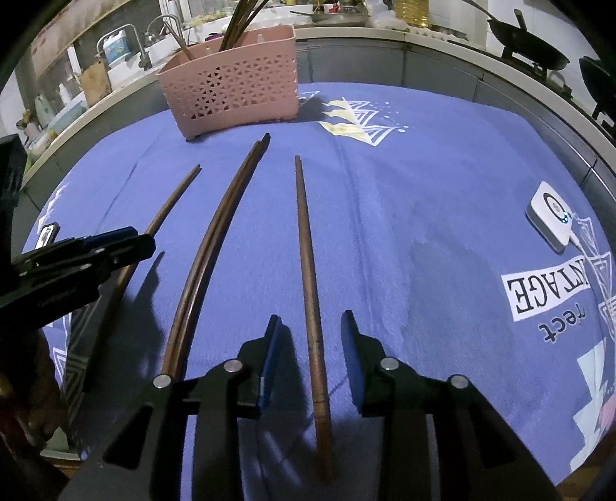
Given the point at (263, 422) and the point at (406, 121), return the one farther from the camera.
the point at (406, 121)
Given the point at (280, 388) and the point at (343, 182), return the one farther from the camera.
the point at (343, 182)
Given the point at (277, 459) and the point at (200, 385), return the one farther from the camera.
the point at (277, 459)
I want to know how far the point at (183, 304) is from the camera.
approx. 13.4 centimetres
